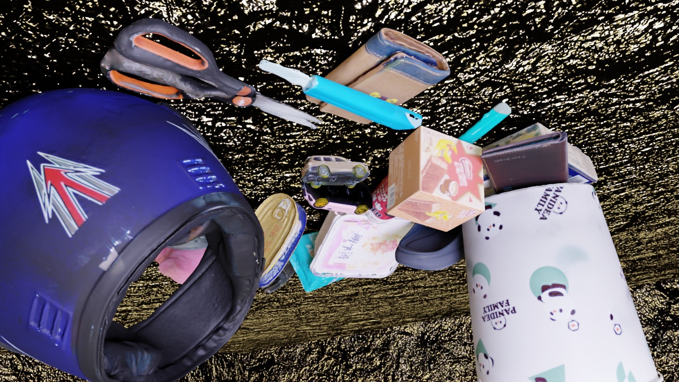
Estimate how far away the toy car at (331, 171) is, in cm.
64.6
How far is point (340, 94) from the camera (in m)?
0.43
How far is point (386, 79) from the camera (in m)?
0.45
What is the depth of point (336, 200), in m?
0.68
